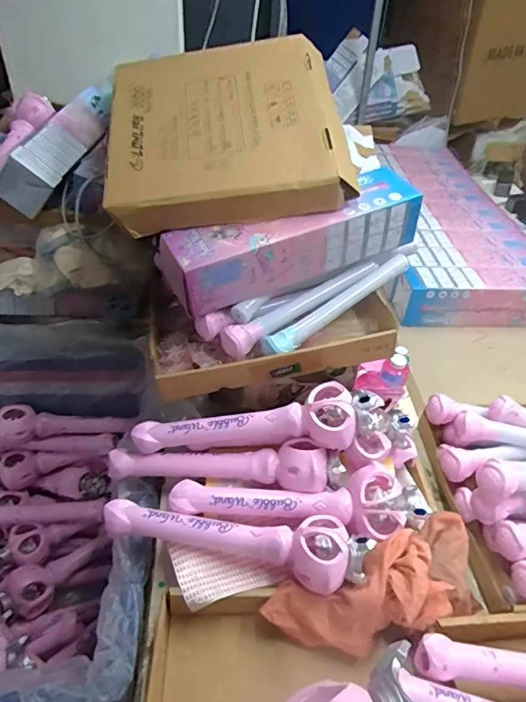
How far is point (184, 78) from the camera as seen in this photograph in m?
0.861

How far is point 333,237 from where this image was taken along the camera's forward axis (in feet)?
2.500

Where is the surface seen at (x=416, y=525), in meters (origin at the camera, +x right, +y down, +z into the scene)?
(0.219, 0.248, 0.680)

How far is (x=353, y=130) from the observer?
1.274 metres

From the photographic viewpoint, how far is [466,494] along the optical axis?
762 mm

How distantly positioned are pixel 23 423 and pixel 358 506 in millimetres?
704

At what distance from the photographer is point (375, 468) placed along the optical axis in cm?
70.5

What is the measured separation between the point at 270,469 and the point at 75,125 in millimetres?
819

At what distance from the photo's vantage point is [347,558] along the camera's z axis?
61.2 centimetres

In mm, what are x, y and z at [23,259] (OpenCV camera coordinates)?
(-470, -180, 939)

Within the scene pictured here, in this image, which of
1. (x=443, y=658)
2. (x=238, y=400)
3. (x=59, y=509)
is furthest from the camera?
(x=59, y=509)

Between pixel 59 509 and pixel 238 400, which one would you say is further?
pixel 59 509

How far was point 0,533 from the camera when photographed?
1.034m

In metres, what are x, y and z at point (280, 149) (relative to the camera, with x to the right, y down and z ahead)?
(0.028, -0.318, 0.756)

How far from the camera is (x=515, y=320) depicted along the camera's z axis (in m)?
1.187

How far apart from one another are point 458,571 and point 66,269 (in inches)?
33.15

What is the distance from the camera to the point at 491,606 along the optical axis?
0.650 meters

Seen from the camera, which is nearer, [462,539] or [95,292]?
[462,539]

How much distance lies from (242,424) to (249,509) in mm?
121

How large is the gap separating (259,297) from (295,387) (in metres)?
0.173

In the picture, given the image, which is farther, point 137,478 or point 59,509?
point 59,509

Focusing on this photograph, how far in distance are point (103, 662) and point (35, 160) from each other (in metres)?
0.796

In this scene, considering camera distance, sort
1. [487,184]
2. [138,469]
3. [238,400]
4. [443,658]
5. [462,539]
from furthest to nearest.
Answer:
1. [487,184]
2. [238,400]
3. [138,469]
4. [462,539]
5. [443,658]
